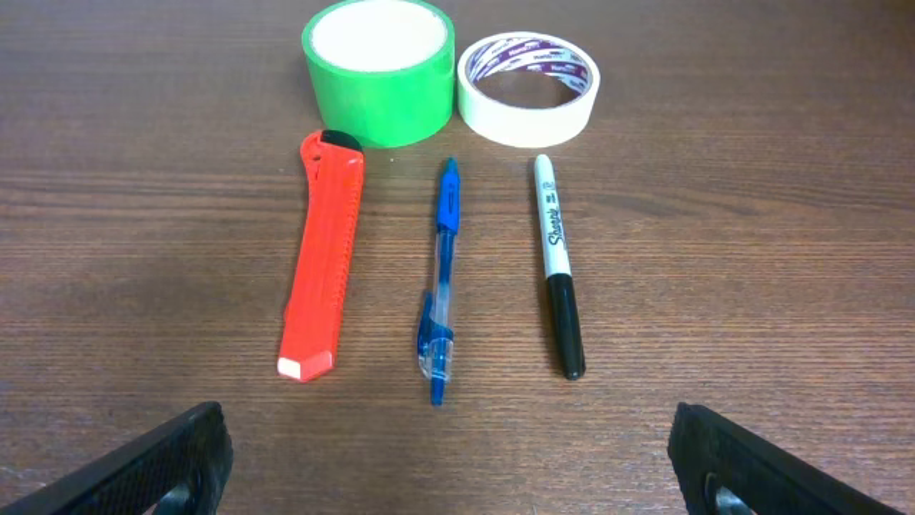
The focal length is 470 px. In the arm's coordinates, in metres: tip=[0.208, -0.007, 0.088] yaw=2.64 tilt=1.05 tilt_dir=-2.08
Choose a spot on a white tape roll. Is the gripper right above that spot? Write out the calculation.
White tape roll: pixel (522, 128)
Going straight down, the gripper lands at: (449, 499)
Offset right in the image ≈ 0.040 m
Offset up in the image ≈ 0.198 m
Image right, in the arm's axes = (cos(yaw), sin(yaw)) = (cos(2.64), sin(2.64)) = (-0.877, 0.481)
Image up, in the arm's axes = (-sin(yaw), cos(yaw)) = (-0.481, -0.877)
Move = offset right × image right + offset up × image up = 0.040 × (-0.877, 0.481) + 0.198 × (-0.481, -0.877) = (-0.130, -0.154) m
New position = tip + move = (0.208, -0.007) + (-0.130, -0.154) = (0.078, -0.161) m
Length of the move = √((-0.130)² + (-0.154)²) = 0.202 m
Lined up (within 0.02 m)? 0.202 ≥ 0.02, so no
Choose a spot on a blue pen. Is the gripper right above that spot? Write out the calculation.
Blue pen: pixel (433, 335)
Going straight down, the gripper lands at: (449, 499)
Offset right in the image ≈ -0.008 m
Offset up in the image ≈ 0.065 m
Image right, in the arm's axes = (cos(yaw), sin(yaw)) = (cos(2.64), sin(2.64)) = (-0.877, 0.481)
Image up, in the arm's axes = (-sin(yaw), cos(yaw)) = (-0.481, -0.877)
Move = offset right × image right + offset up × image up = -0.008 × (-0.877, 0.481) + 0.065 × (-0.481, -0.877) = (-0.024, -0.061) m
New position = tip + move = (0.208, -0.007) + (-0.024, -0.061) = (0.184, -0.068) m
Length of the move = √((-0.024)² + (-0.061)²) = 0.066 m
Lined up (within 0.02 m)? 0.066 ≥ 0.02, so no
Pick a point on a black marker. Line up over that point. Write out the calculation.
Black marker: pixel (561, 288)
Going straight down, the gripper lands at: (449, 499)
Offset right in the image ≈ 0.051 m
Offset up in the image ≈ 0.088 m
Image right, in the arm's axes = (cos(yaw), sin(yaw)) = (cos(2.64), sin(2.64)) = (-0.877, 0.481)
Image up, in the arm's axes = (-sin(yaw), cos(yaw)) = (-0.481, -0.877)
Move = offset right × image right + offset up × image up = 0.051 × (-0.877, 0.481) + 0.088 × (-0.481, -0.877) = (-0.087, -0.053) m
New position = tip + move = (0.208, -0.007) + (-0.087, -0.053) = (0.121, -0.060) m
Length of the move = √((-0.087)² + (-0.053)²) = 0.102 m
Lined up before moving (within 0.02 m)? 0.102 ≥ 0.02, so no
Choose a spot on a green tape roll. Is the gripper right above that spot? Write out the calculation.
Green tape roll: pixel (376, 43)
Going straight down, the gripper lands at: (449, 499)
Offset right in the image ≈ -0.054 m
Offset up in the image ≈ 0.271 m
Image right, in the arm's axes = (cos(yaw), sin(yaw)) = (cos(2.64), sin(2.64)) = (-0.877, 0.481)
Image up, in the arm's axes = (-sin(yaw), cos(yaw)) = (-0.481, -0.877)
Move = offset right × image right + offset up × image up = -0.054 × (-0.877, 0.481) + 0.271 × (-0.481, -0.877) = (-0.083, -0.264) m
New position = tip + move = (0.208, -0.007) + (-0.083, -0.264) = (0.125, -0.271) m
Length of the move = √((-0.083)² + (-0.264)²) = 0.277 m
Lined up (within 0.02 m)? 0.277 ≥ 0.02, so no
